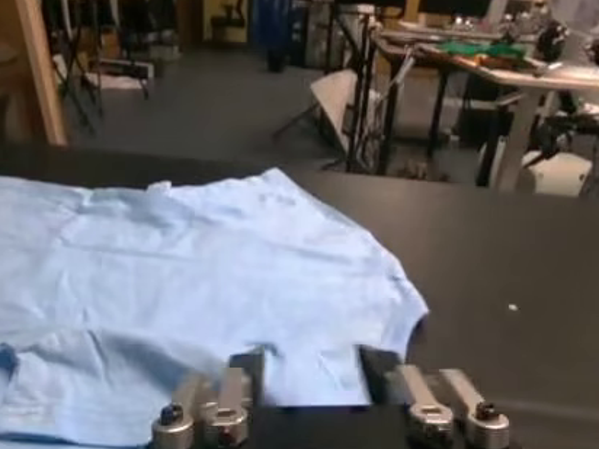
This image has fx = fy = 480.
Is pixel (300, 121) nearer the camera than pixel (541, 407), or is it the reverse?
Pixel (541, 407).
Tell me how far into the scene pixel (361, 100) sits, measured from the camera.
2.34 metres.
What's the as-the-crow-flies distance from the shirt at pixel (115, 265) to pixel (130, 247)? Not visible? Then just say 'unknown'.
0.03 metres.
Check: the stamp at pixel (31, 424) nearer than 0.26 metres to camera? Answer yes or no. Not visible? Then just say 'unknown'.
unknown
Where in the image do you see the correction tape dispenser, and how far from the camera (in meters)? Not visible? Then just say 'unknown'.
unknown
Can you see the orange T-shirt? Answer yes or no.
No.
